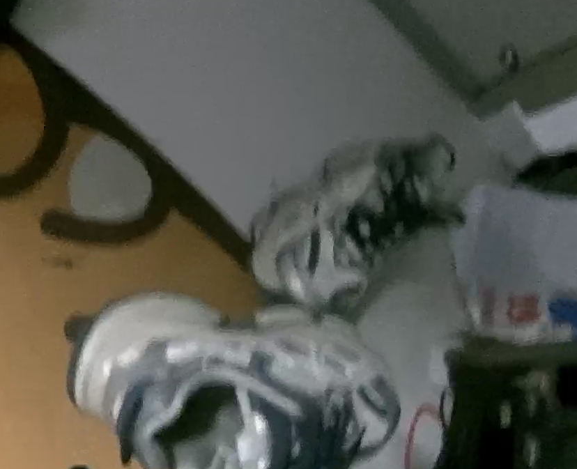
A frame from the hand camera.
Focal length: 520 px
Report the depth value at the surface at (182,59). 499 millimetres
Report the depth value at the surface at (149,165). 437 millimetres
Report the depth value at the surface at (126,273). 393 millimetres
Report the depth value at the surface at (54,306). 352 millimetres
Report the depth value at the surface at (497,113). 778 millimetres
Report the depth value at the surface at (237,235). 466 millimetres
